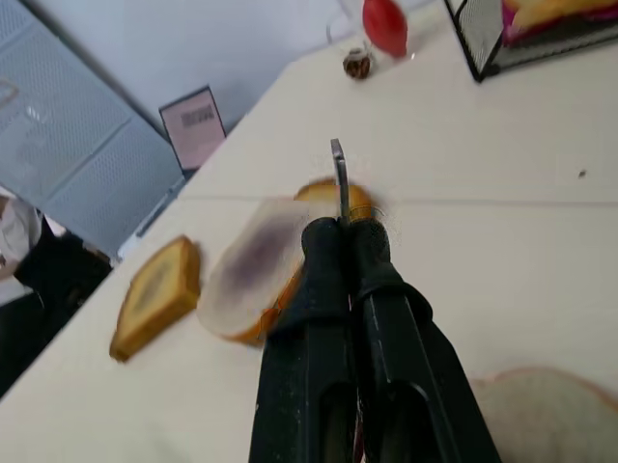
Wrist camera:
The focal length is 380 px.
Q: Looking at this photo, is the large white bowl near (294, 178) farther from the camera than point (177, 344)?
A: I can't answer that: there isn't a large white bowl in the photo.
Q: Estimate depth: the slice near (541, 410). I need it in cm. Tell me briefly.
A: 14.9 cm, roughly.
